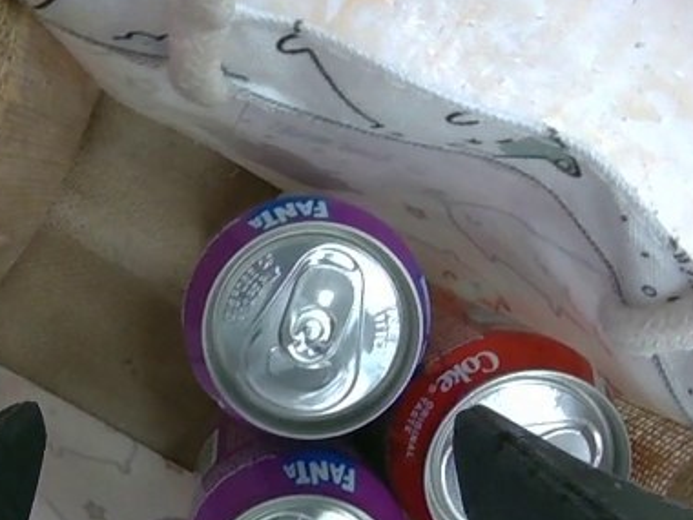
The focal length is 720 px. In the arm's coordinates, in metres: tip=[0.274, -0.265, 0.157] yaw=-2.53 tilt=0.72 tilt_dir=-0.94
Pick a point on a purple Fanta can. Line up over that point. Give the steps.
Purple Fanta can: pixel (305, 307)
Going straight down, the gripper lands at: (253, 394)
Offset right in the picture ≈ 0.014 m
Offset up in the picture ≈ 0.021 m
Picture right, in the arm's axes = (cos(yaw), sin(yaw)) = (cos(-2.53), sin(-2.53)) = (-0.819, -0.574)
Picture up, in the arm's axes = (-sin(yaw), cos(yaw)) = (0.574, -0.819)
Move = offset right · picture right + offset up · picture up = 0.014 · (-0.819, -0.574) + 0.021 · (0.574, -0.819) = (0.001, -0.025) m
New position = tip + move = (0.274, -0.265) + (0.001, -0.025) = (0.275, -0.290) m
Length of the move = √(0.001² + (-0.025)²) = 0.025 m
Lined up already (within 0.02 m)? 0.025 ≥ 0.02, so no
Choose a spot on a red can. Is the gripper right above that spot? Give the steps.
Red can: pixel (480, 347)
Going straight down, the gripper lands at: (253, 394)
Offset right in the picture ≈ 0.060 m
Offset up in the picture ≈ 0.009 m
Picture right, in the arm's axes = (cos(yaw), sin(yaw)) = (cos(-2.53), sin(-2.53)) = (-0.819, -0.574)
Picture up, in the arm's axes = (-sin(yaw), cos(yaw)) = (0.574, -0.819)
Move = offset right · picture right + offset up · picture up = 0.060 · (-0.819, -0.574) + 0.009 · (0.574, -0.819) = (-0.044, -0.042) m
New position = tip + move = (0.274, -0.265) + (-0.044, -0.042) = (0.230, -0.307) m
Length of the move = √((-0.044)² + (-0.042)²) = 0.061 m
Lined up (within 0.02 m)? 0.061 ≥ 0.02, so no
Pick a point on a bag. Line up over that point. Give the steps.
Bag: pixel (66, 219)
Going straight down, the gripper lands at: (253, 394)
Offset right in the picture ≈ -0.075 m
Offset up in the picture ≈ 0.044 m
Picture right, in the arm's axes = (cos(yaw), sin(yaw)) = (cos(-2.53), sin(-2.53)) = (-0.819, -0.574)
Picture up, in the arm's axes = (-sin(yaw), cos(yaw)) = (0.574, -0.819)
Move = offset right · picture right + offset up · picture up = -0.075 · (-0.819, -0.574) + 0.044 · (0.574, -0.819) = (0.087, 0.007) m
New position = tip + move = (0.274, -0.265) + (0.087, 0.007) = (0.361, -0.258) m
Length of the move = √(0.087² + 0.007²) = 0.087 m
Lined up already (within 0.02 m)? 0.087 ≥ 0.02, so no
